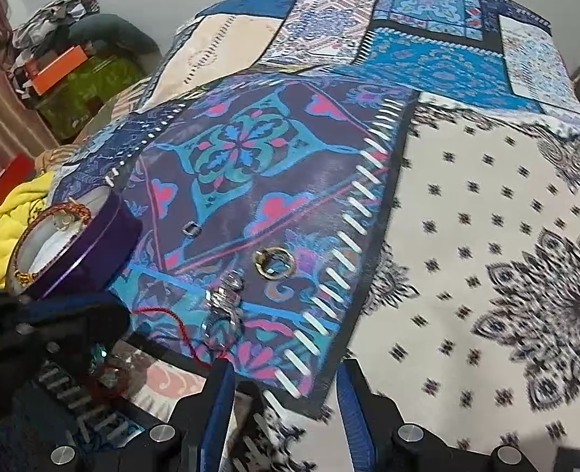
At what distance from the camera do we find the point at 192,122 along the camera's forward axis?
0.869 feet

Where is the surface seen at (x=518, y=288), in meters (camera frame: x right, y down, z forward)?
(0.105, 0.020, 0.128)

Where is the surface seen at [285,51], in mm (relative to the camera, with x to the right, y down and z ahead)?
(-6, -320, 520)

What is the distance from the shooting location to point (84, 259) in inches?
6.53

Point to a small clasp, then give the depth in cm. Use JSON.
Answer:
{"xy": [191, 228], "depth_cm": 19.9}

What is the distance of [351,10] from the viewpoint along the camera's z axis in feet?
1.736

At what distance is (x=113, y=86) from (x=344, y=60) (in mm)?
1444

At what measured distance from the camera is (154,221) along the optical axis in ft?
0.696

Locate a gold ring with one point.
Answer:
[274, 263]

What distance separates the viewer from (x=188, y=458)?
64 mm

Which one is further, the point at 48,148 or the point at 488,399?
the point at 48,148

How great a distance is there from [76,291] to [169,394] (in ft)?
0.288

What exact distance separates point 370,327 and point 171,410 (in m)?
0.096

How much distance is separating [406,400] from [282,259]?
0.094 metres

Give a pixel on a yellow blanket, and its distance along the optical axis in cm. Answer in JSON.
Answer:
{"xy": [13, 220], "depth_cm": 44.1}

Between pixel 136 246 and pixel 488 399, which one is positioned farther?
pixel 136 246

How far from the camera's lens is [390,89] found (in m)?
0.238

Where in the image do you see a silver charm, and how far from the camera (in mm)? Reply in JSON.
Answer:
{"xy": [228, 291], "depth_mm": 168}

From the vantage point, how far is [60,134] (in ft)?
4.881

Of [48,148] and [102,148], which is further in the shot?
[48,148]

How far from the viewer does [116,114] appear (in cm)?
98.4
